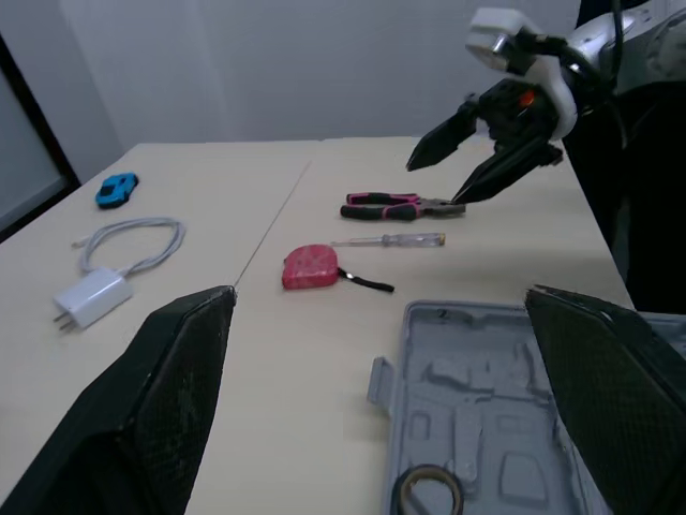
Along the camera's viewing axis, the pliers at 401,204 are 0.541 m out.
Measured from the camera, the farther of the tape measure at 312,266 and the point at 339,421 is the tape measure at 312,266.
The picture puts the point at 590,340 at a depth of 0.076 m.
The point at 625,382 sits 0.067 m from the camera.
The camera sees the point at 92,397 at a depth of 0.060 m.
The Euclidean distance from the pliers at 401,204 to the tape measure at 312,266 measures 0.162 m.
